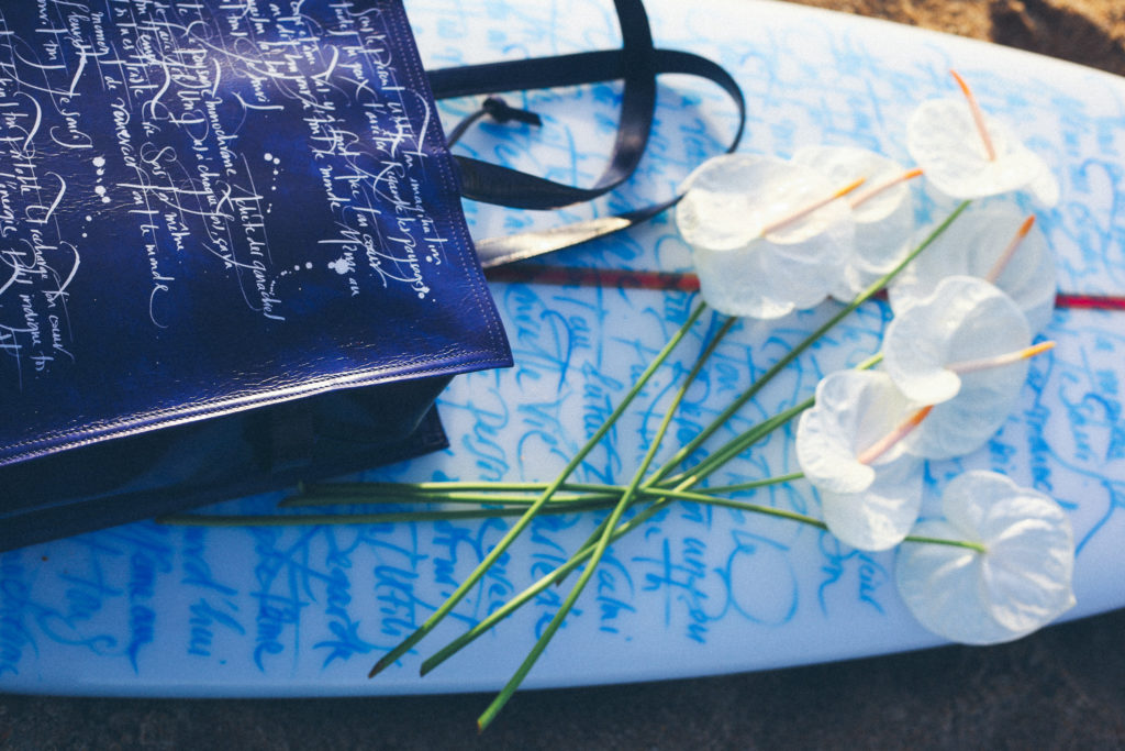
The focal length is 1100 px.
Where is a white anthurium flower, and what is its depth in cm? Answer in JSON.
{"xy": [959, 365], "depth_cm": 59.8}
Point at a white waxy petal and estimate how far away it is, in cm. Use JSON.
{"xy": [750, 242], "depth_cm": 60.6}
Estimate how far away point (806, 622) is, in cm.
62.6
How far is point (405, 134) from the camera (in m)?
0.556
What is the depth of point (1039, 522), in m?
0.591
